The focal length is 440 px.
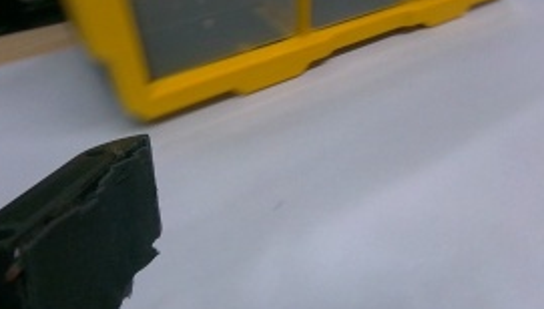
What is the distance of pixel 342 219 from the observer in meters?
0.23

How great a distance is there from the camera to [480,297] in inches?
7.53

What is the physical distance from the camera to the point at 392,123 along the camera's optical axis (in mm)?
282

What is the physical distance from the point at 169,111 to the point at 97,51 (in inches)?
2.26

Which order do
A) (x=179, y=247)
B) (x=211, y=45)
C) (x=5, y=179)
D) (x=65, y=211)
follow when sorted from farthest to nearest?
(x=211, y=45)
(x=5, y=179)
(x=179, y=247)
(x=65, y=211)

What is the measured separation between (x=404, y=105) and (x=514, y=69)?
0.11 meters

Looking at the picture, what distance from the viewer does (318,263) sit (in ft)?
0.69

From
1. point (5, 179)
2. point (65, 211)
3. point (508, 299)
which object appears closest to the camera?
point (65, 211)

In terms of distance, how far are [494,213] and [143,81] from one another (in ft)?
0.70

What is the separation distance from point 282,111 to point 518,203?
0.16 metres

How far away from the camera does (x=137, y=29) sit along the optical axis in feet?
0.84

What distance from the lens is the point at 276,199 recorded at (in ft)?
0.79

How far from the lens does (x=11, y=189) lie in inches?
10.00

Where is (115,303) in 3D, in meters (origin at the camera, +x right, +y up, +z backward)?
(-0.026, -0.025, -0.078)

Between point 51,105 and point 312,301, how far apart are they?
221 mm

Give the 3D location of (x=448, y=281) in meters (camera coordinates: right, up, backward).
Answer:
(0.083, -0.060, -0.198)

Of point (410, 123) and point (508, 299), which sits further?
point (410, 123)

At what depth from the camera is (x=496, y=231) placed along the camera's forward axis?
21.6 centimetres

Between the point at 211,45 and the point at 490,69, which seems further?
the point at 490,69

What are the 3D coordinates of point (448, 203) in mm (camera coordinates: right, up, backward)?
(98, -27, -231)

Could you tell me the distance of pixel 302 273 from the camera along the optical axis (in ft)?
0.68

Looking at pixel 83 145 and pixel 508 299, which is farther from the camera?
pixel 83 145

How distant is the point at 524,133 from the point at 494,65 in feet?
0.28
